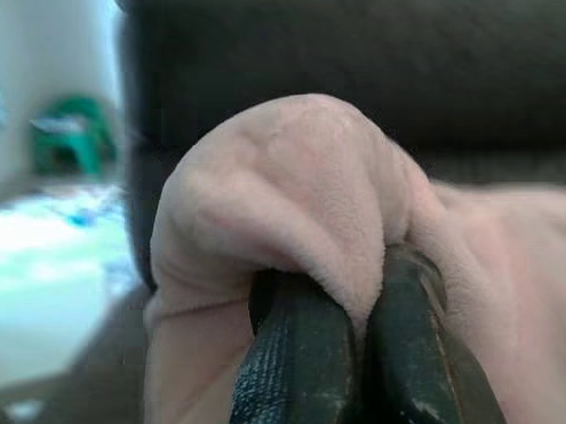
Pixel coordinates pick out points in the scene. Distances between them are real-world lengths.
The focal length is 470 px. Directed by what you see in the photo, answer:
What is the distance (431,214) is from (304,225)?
0.126 feet

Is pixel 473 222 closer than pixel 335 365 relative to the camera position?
No

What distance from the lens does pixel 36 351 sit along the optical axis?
0.85 m

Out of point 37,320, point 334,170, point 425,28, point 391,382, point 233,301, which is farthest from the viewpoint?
point 37,320

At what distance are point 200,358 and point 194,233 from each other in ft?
0.14

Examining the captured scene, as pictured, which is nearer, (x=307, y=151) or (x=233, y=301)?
(x=307, y=151)

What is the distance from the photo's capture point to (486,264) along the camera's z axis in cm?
10.5

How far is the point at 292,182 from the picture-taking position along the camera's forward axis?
3.11 inches

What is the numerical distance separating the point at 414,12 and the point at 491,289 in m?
0.49

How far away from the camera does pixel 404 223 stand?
0.10 meters

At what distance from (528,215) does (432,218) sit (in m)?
0.05

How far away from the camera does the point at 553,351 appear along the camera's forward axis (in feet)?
0.32

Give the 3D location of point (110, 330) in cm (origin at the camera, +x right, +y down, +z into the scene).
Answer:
(-19.4, 13.4, 52.7)

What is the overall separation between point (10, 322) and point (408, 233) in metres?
0.99

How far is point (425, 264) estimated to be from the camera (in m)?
0.08

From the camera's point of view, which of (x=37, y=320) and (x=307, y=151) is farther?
(x=37, y=320)

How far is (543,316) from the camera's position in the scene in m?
0.10

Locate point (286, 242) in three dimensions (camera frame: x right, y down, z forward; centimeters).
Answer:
(0.1, 0.5, 7.3)

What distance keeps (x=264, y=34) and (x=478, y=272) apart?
48.0 centimetres

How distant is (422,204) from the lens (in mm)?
99

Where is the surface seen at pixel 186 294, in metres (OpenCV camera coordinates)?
(-0.022, 0.019, 0.108)

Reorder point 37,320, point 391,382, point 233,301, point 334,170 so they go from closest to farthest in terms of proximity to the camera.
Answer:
point 391,382, point 334,170, point 233,301, point 37,320

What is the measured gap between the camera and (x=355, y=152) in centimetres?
8.3
